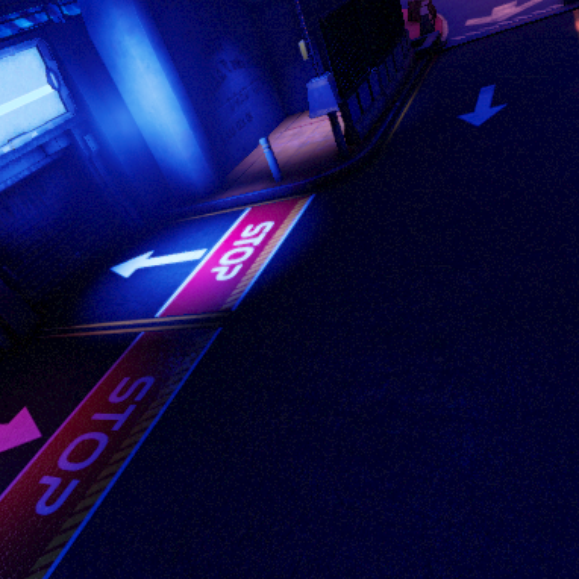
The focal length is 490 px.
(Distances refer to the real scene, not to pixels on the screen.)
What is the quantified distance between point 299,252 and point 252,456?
4.77 meters

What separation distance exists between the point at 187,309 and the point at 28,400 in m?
3.08

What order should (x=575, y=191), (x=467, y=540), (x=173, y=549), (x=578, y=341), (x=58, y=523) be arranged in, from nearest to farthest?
1. (x=467, y=540)
2. (x=173, y=549)
3. (x=578, y=341)
4. (x=58, y=523)
5. (x=575, y=191)

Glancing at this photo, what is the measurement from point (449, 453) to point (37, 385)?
7.35 m

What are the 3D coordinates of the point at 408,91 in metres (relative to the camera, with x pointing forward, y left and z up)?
(15.53, -3.67, 5.89)

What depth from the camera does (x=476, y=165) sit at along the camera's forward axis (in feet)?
31.6

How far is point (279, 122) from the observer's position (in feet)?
59.0

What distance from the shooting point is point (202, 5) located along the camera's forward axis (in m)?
14.8

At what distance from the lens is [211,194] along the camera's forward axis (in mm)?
13832

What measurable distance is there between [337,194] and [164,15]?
665cm

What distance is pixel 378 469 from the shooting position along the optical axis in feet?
14.9

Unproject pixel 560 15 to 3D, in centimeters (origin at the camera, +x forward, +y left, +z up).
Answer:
(1702, -902, 893)

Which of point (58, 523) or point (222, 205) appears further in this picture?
point (222, 205)

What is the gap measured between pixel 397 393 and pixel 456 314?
4.83 feet

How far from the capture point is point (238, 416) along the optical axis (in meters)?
6.00

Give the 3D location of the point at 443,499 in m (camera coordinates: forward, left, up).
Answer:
(4.03, -1.37, -1.87)

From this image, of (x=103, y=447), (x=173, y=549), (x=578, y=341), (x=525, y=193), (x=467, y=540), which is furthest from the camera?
(x=525, y=193)

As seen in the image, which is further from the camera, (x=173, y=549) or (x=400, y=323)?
(x=400, y=323)

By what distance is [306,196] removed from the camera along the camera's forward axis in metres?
11.6

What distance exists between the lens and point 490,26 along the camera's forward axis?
19.6 m

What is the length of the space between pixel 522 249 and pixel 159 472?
5654 mm

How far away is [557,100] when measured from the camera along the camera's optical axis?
35.8 feet

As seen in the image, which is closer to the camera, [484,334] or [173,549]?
[173,549]
